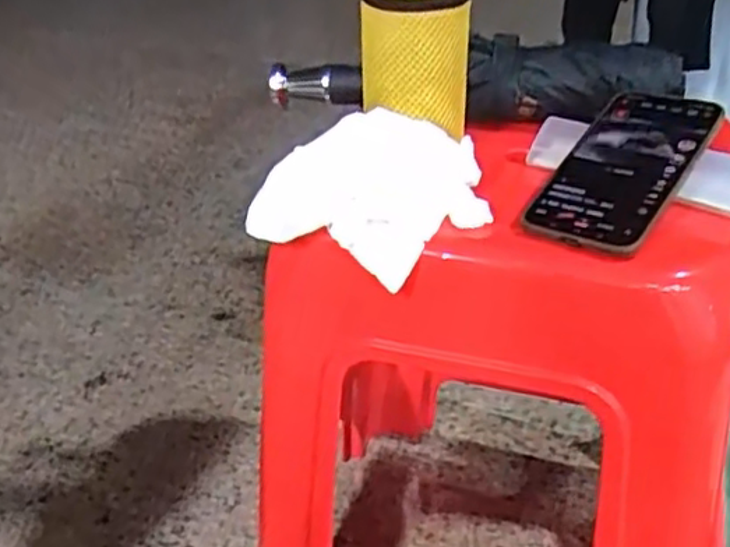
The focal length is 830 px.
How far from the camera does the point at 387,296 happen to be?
1.722 ft

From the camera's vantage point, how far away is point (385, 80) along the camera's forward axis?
60.1 cm

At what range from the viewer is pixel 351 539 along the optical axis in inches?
36.25

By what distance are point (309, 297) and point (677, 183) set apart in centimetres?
24.3

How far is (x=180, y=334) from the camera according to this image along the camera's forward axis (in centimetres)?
124.2

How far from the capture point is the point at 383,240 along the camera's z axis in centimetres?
52.8

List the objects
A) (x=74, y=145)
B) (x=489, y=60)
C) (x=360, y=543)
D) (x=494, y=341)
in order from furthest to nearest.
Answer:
(x=74, y=145), (x=360, y=543), (x=489, y=60), (x=494, y=341)

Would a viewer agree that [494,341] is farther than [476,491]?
No

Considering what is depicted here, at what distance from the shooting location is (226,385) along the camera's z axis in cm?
114.8

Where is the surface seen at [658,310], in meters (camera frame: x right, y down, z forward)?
(0.170, 0.022, 0.483)

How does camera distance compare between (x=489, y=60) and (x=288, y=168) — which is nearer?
(x=288, y=168)

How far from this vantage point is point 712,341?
1.607ft

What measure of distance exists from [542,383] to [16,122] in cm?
161.6

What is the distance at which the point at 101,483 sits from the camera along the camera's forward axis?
1.00m

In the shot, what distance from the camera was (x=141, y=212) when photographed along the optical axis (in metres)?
1.53

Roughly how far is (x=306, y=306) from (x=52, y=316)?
858mm

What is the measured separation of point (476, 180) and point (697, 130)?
5.65 inches

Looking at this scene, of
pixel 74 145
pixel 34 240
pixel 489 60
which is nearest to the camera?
pixel 489 60

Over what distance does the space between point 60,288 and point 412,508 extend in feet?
2.36

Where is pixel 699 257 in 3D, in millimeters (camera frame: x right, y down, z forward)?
(199, -9, 498)

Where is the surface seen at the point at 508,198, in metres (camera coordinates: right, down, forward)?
(0.095, -0.049, 0.551)

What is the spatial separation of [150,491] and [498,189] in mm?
633
